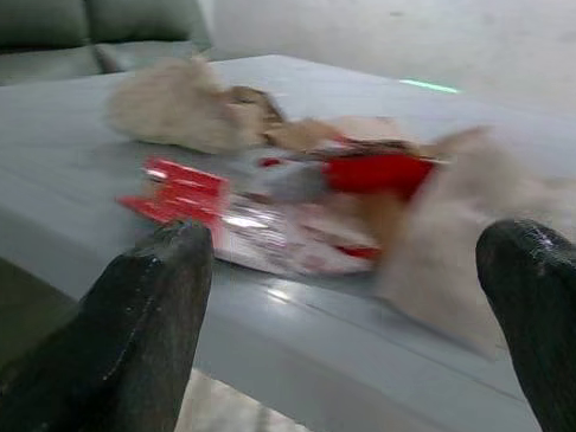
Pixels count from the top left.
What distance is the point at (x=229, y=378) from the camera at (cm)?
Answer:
21.1 cm.
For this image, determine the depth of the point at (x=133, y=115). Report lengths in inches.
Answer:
15.8 in.
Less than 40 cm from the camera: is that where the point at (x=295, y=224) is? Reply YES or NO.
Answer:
YES.
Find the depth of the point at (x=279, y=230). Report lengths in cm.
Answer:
25.9 cm.
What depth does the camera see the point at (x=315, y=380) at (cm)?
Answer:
18.5 cm.
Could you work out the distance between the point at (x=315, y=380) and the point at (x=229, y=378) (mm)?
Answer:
45 mm.
